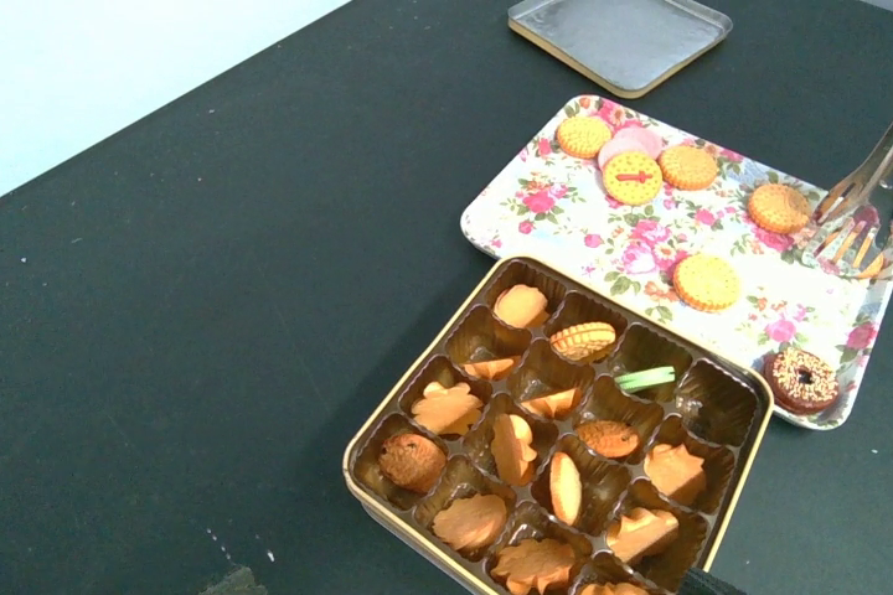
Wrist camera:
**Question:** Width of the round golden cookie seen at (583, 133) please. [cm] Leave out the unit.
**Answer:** 4.7

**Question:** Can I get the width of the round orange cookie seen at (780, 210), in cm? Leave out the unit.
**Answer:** 4.7

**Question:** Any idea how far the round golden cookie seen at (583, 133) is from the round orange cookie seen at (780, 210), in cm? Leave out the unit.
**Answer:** 17.4

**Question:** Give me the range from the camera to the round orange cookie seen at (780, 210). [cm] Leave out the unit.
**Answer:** 43.0

